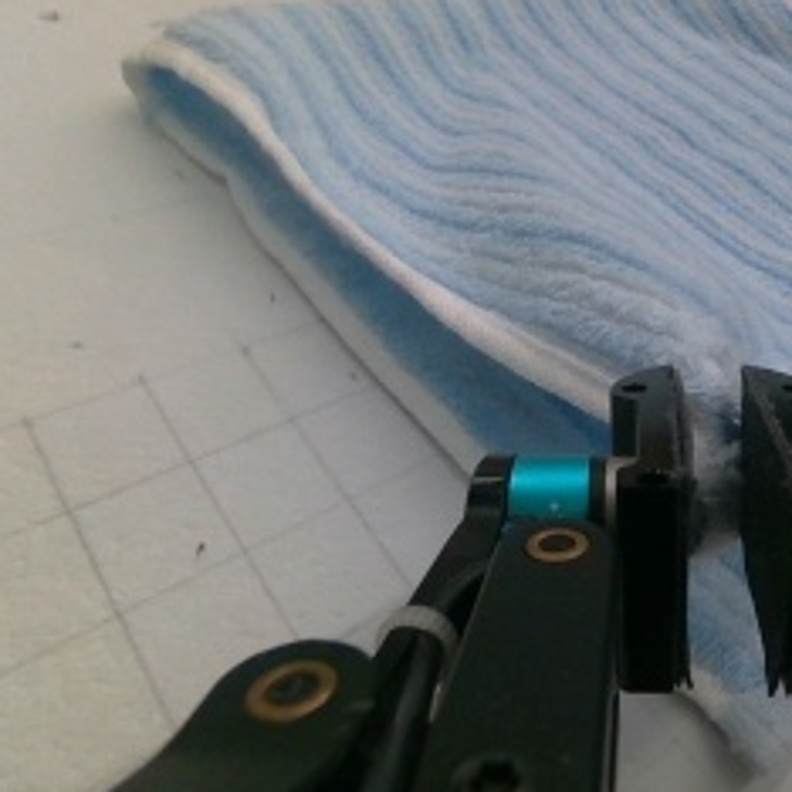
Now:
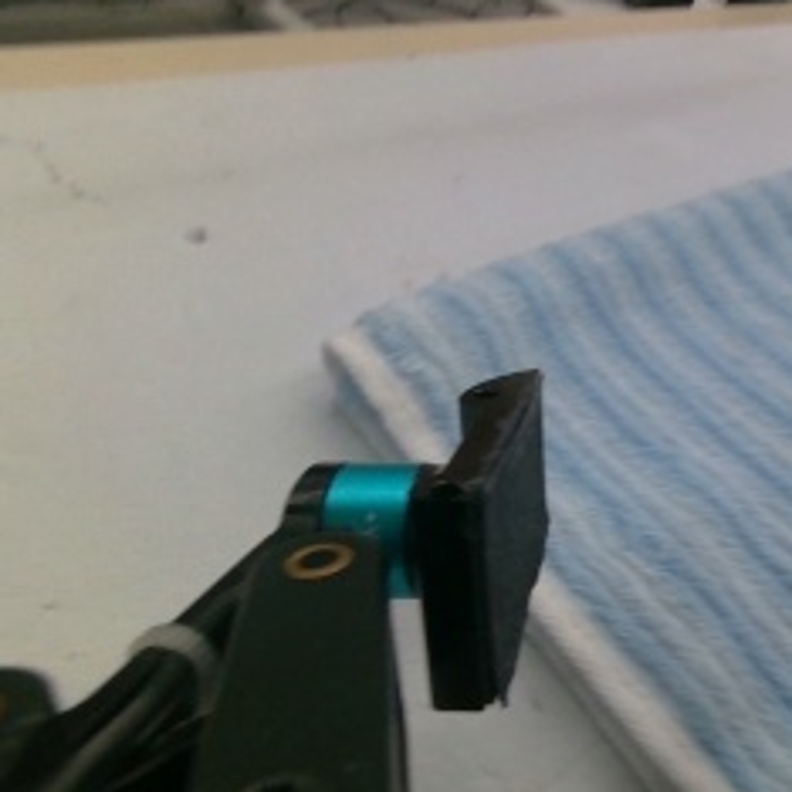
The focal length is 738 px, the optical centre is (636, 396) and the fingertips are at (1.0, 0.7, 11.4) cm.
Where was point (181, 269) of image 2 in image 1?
[34, 37]
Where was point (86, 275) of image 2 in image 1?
out of view
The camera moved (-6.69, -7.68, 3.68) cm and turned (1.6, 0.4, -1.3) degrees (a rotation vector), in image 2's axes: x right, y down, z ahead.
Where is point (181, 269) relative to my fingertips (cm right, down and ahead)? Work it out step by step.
Match in image 1: (34, 37)
Lens distortion: small
Without the rotation = (34, 37) rotated by (-1.6, -0.4, 1.3) degrees = (42, 47)
Shift in y = 47 - 269 = -222 px
Pixels from centre = 47 - 396 = -349 px
Depth = (focal length × move down - pixels from centre × move ahead) / shift = (738 × (-7.68) - (-349) × 3.68) / (-222) = (-5667.84 - (-1284.32)) / (-222) = -4383.52 / (-222) = 19.7 cm
Right of the camera ≈ -12.3 cm
Down from the camera ≈ -3.5 cm
Offset = (right, down, depth) - fingertips = (-12.3, -3.5, 19.7) - (1.0, 0.7, 11.4) = (-13.3, -4.2, 8.3) cm
Between the fingers? no
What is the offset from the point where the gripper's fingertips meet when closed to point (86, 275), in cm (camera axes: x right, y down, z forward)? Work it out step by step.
Match in image 1: out of view, so can't triangulate
Depth ≈ 18.3 cm
Right of the camera ≈ -13.8 cm
Down from the camera ≈ -3.0 cm
Offset = (right, down, depth) - fingertips = (-13.8, -3.0, 18.3) - (1.0, 0.7, 11.4) = (-14.8, -3.7, 6.9) cm
Between the fingers? no
